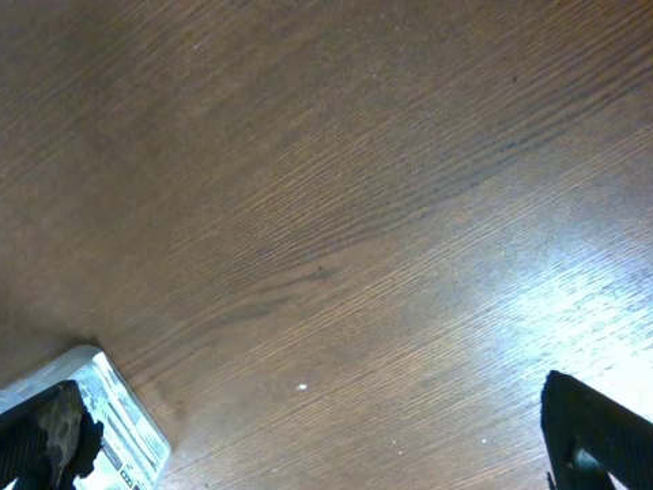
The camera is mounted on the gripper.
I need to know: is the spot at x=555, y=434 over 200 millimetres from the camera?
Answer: No
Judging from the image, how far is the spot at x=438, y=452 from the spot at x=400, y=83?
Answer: 256 millimetres
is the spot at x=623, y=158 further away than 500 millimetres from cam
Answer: No
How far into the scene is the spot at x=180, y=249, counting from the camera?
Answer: 298 millimetres
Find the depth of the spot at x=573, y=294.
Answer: 299 millimetres
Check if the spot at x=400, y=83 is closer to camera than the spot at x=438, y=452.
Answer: Yes
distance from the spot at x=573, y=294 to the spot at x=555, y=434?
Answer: 243 millimetres
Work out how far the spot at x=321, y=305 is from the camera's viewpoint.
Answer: 304 millimetres
